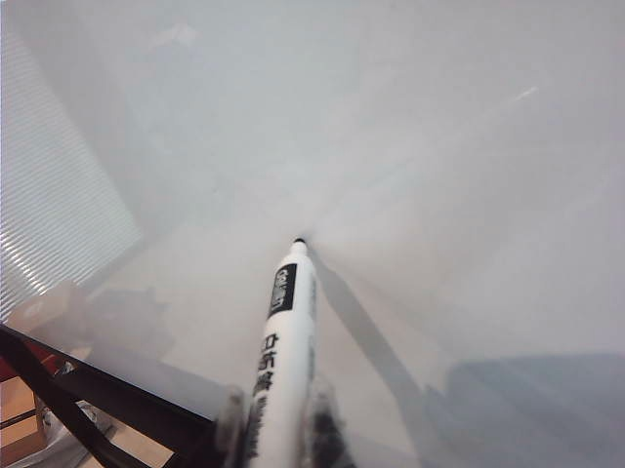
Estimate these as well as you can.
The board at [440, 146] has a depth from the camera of 13.2 cm.
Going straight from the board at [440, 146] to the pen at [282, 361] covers 7.6 cm.
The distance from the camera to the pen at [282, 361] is 11.5 cm.
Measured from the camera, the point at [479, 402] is 18.4 cm away.
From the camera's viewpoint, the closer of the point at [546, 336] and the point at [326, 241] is the point at [546, 336].
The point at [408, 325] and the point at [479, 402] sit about 4.3 cm from each other.
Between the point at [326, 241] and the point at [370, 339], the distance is 5.3 cm.
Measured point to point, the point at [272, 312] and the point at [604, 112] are 10.2 cm apart.
